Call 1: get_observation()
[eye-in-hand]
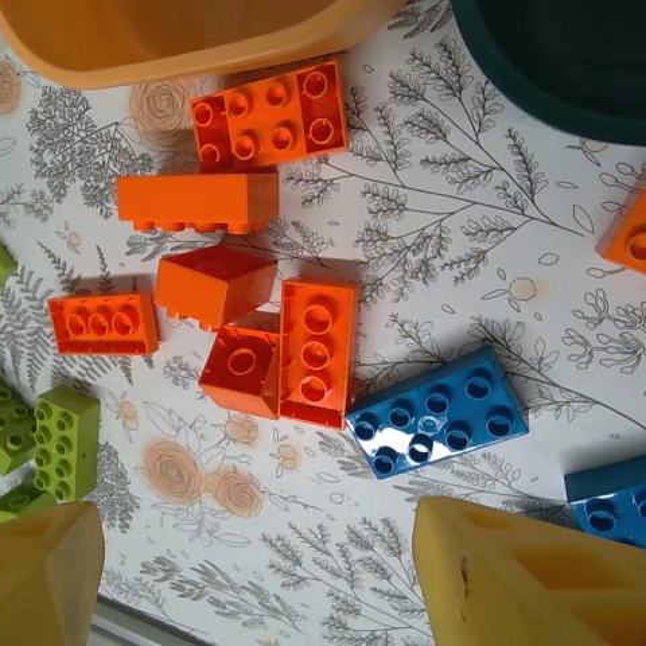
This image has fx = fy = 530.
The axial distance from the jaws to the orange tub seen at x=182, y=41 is eighteen centimetres.
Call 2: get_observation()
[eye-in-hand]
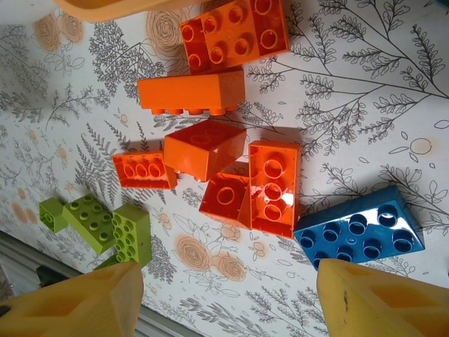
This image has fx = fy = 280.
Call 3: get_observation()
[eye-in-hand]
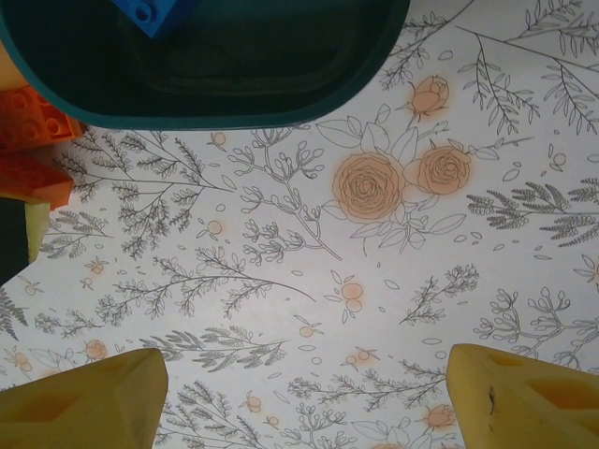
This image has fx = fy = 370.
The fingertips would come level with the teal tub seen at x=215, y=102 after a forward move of thirteen centimetres.
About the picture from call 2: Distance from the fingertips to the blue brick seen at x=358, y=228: nine centimetres.
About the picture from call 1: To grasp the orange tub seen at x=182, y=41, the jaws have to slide left.
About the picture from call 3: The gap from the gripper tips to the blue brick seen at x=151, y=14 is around eighteen centimetres.
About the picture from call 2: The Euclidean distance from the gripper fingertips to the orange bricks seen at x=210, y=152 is seven centimetres.
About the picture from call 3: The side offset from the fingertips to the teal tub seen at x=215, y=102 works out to five centimetres to the left.
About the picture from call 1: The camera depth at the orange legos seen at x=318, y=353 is twenty-three centimetres.
